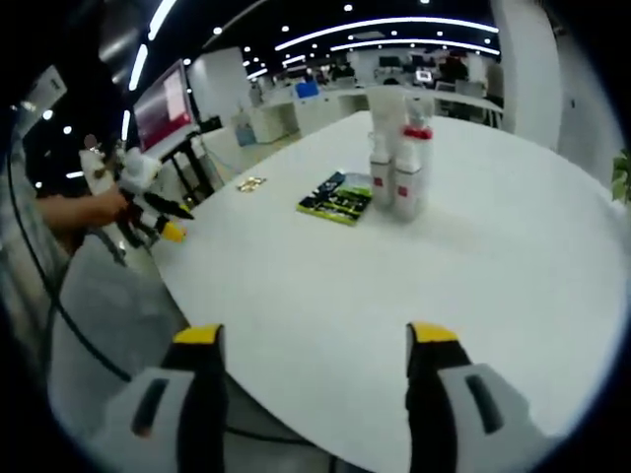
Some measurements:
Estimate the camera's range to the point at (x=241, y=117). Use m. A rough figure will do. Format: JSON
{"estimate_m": 3.56}
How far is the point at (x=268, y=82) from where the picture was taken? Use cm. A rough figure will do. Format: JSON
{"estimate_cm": 436}
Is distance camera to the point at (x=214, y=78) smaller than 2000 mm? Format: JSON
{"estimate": false}
